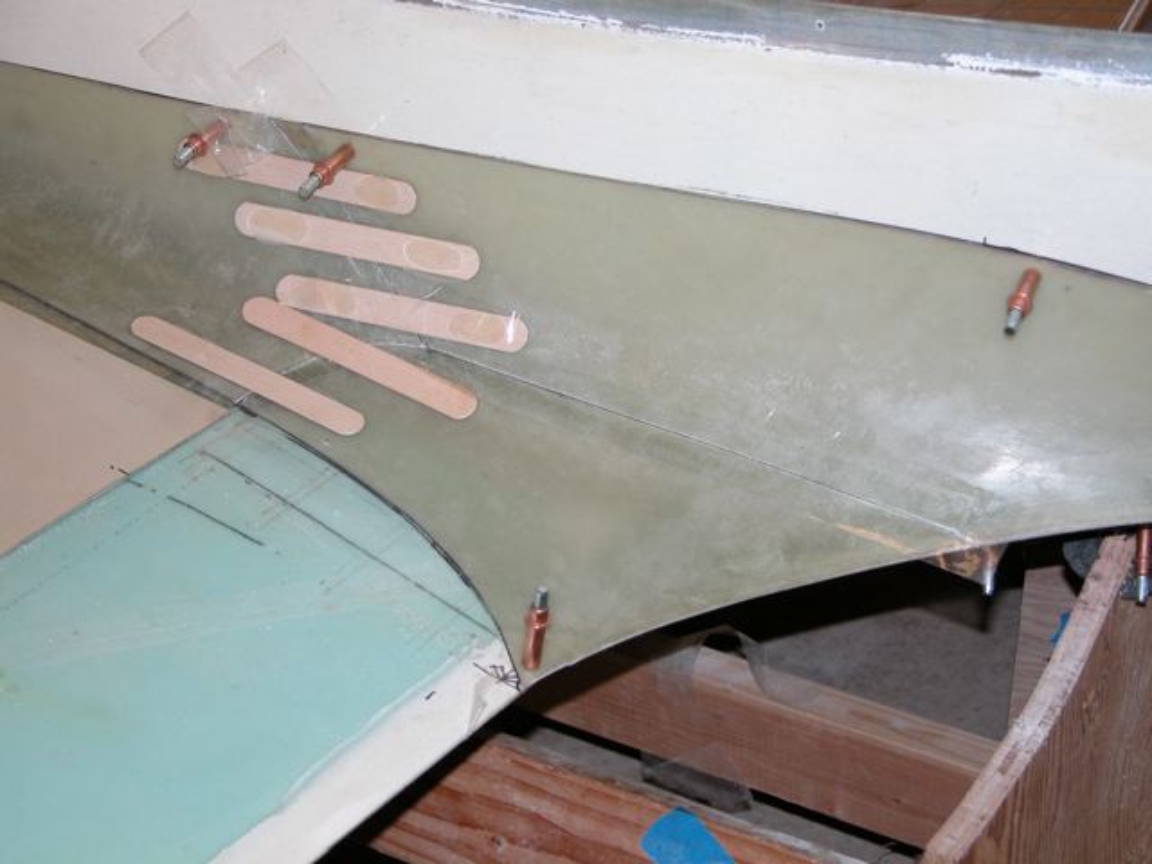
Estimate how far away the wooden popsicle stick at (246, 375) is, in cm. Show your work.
Endpoints: (132, 321), (361, 428)
Physical size ~ 13.2 cm
Apparent size = sqrt((361 - 132)**2 + (428 - 321)**2) = 253 px
Focal length ~ 2760 px
Distance from the camera = focal length * physical size / apparent size = 2760 * 13.2 / 253 = 144.0 cm
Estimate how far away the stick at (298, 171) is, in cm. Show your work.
Endpoints: (200, 157), (417, 203)
Physical size ~ 11.7 cm
Apparent size = sqrt((417 - 200)**2 + (203 - 157)**2) = 222 px
Distance from the camera = focal length * physical size / apparent size = 2760 * 11.7 / 222 = 145.5 cm
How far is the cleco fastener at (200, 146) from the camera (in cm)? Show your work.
Endpoints: (173, 158), (228, 125)
Physical size ~ 3.3 cm
Apparent size = sqrt((228 - 173)**2 + (158 - 125)**2) = 64 px
Distance from the camera = focal length * physical size / apparent size = 2760 * 3.3 / 64 = 142.3 cm
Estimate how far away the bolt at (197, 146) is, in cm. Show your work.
Endpoints: (173, 158), (228, 125)
Physical size ~ 3.3 cm
Apparent size = sqrt((228 - 173)**2 + (158 - 125)**2) = 64 px
Distance from the camera = focal length * physical size / apparent size = 2760 * 3.3 / 64 = 142.3 cm
